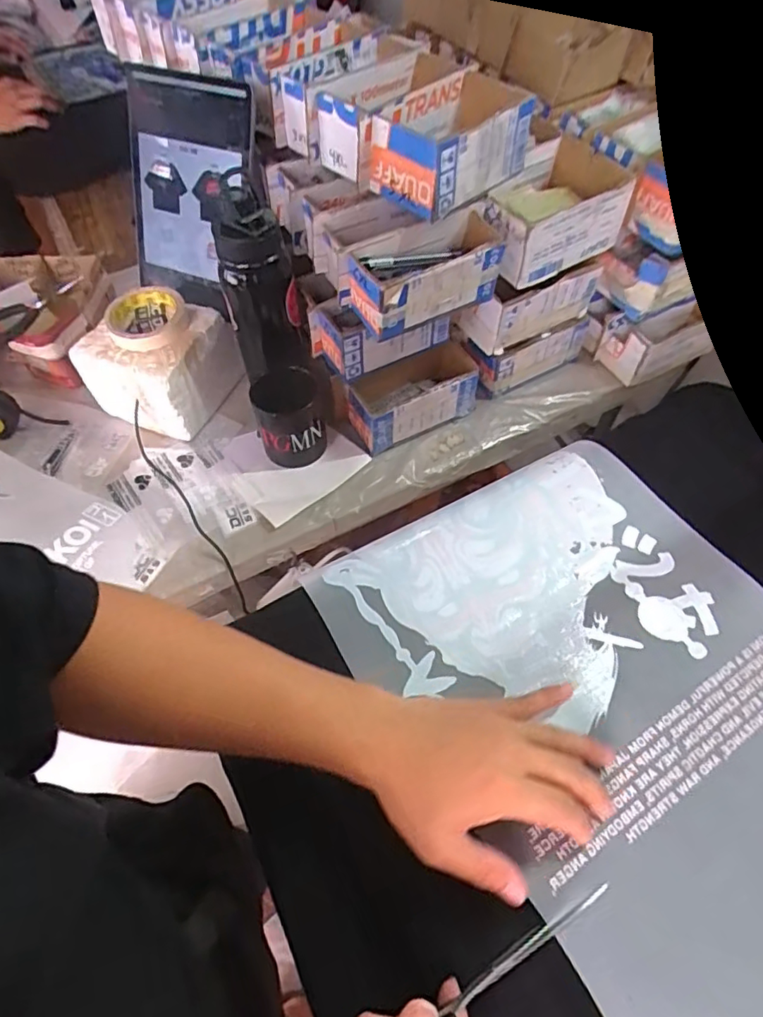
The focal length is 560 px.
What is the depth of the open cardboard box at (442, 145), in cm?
59.2
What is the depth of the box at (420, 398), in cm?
72.5
